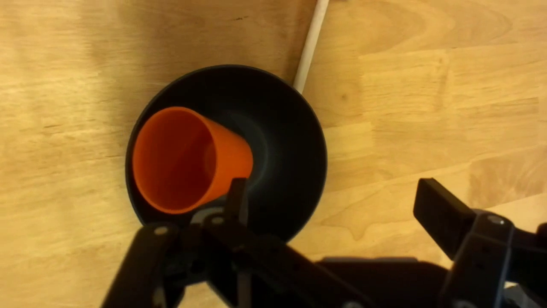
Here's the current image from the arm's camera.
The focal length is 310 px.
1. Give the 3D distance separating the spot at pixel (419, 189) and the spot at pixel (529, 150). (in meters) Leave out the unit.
0.444
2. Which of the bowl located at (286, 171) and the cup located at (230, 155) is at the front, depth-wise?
cup
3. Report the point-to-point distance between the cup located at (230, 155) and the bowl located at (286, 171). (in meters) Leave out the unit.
0.096
